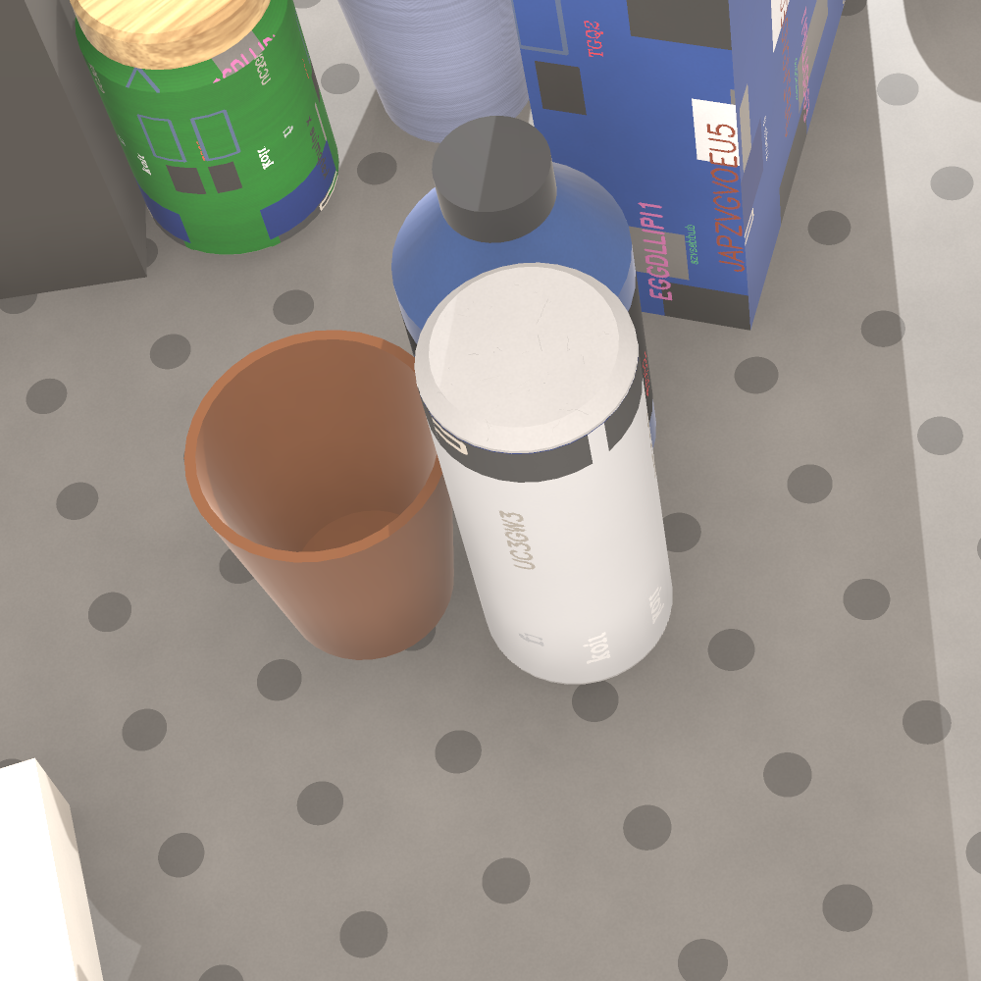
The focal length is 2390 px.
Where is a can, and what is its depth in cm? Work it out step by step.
Pixel: (549, 467)
Endpoints: (447, 488), (653, 459)
Span in pixels = sqrt((653 - 447)**2 + (488 - 459)**2) = 208 px
Real span ~ 5.1 cm
Depth = focal length * real span / span in pixels = 2390 * 5.1 / 208 = 58.6 cm
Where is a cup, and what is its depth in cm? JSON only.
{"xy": [329, 482], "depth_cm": 68.3}
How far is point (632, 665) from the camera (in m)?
0.658
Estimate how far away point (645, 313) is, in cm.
72.2
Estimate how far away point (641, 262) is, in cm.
69.9
